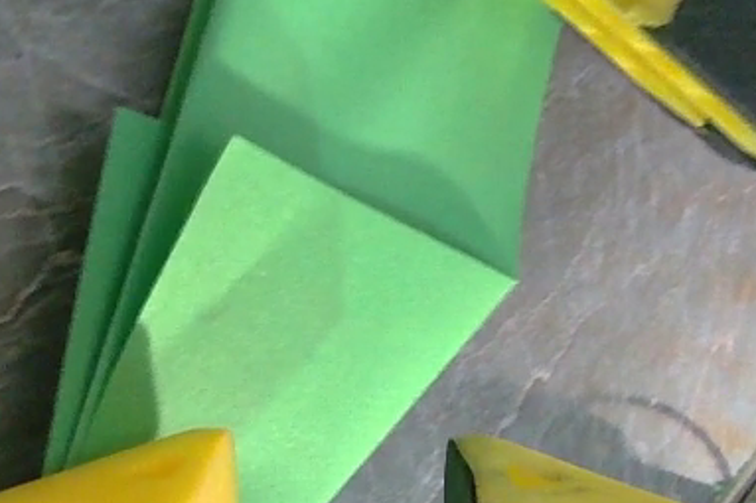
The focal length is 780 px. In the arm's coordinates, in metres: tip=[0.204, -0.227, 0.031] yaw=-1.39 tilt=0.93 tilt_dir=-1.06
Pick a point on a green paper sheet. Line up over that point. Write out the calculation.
Green paper sheet: pixel (297, 298)
Going straight down, the gripper lands at: (278, 454)
Error right in the image: about 0.002 m
Error up in the image: about 0.021 m
Image right, in the arm's axes = (cos(yaw), sin(yaw)) = (cos(-1.39), sin(-1.39)) = (0.180, -0.984)
Image up, in the arm's axes = (-sin(yaw), cos(yaw)) = (0.984, 0.180)
Move = error right * image right + error up * image up = 0.002 * (0.180, -0.984) + 0.021 * (0.984, 0.180) = (0.021, 0.002) m
New position = tip + move = (0.204, -0.227) + (0.021, 0.002) = (0.225, -0.225) m
Distance to move = sqrt(0.021^2 + 0.002^2) = 0.021 m
Lined up already (within 0.02 m)? 0.021 >= 0.02, so no
